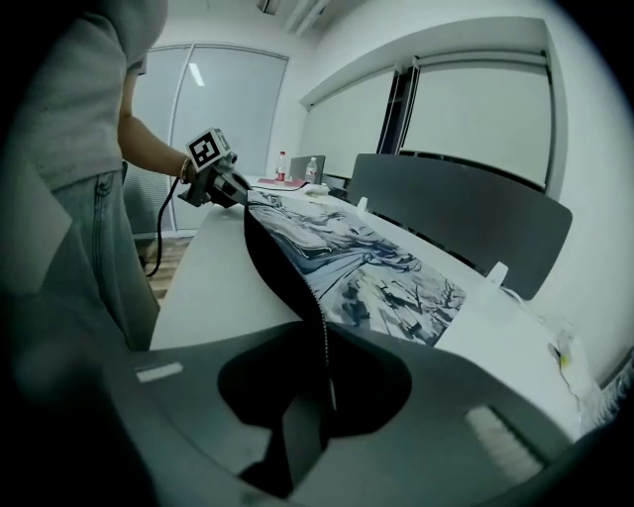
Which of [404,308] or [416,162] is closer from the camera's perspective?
[404,308]

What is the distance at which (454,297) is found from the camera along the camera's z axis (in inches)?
7.03

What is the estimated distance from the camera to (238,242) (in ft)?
0.681

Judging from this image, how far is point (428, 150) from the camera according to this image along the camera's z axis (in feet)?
1.778

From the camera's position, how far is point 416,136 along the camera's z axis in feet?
1.883

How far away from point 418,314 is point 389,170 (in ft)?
1.756

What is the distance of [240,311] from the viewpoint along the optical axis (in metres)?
0.115

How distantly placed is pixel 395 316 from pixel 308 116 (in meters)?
2.120

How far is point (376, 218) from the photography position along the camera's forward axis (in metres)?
0.559

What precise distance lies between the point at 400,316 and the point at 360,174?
65.9 centimetres

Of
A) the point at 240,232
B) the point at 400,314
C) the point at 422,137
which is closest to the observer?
the point at 400,314

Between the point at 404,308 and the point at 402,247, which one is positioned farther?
the point at 402,247

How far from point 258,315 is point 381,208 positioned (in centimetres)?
57.7

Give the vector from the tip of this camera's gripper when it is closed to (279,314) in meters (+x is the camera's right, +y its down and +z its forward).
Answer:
(-0.030, 0.005, 0.020)

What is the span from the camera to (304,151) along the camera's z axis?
5.110ft

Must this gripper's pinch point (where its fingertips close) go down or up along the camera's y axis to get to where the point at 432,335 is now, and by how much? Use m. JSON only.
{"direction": "down", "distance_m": 0.033}

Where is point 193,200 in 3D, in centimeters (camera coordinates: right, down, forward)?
(-27.6, -10.9, 25.8)

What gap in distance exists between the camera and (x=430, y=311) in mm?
149

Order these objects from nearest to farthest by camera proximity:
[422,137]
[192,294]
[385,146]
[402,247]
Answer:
[192,294], [402,247], [422,137], [385,146]

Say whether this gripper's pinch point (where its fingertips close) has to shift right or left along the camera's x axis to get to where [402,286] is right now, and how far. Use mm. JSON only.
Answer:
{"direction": "right", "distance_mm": 119}

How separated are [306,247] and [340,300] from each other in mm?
97

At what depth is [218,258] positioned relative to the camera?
17.1 centimetres

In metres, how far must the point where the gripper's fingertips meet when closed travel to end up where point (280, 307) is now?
0.040

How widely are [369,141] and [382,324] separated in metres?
1.049

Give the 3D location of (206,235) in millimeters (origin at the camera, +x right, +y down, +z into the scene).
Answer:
(-193, -26, 217)

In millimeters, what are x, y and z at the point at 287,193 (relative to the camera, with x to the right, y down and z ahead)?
(-163, -282, 703)

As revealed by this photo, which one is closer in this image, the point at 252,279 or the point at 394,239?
the point at 252,279
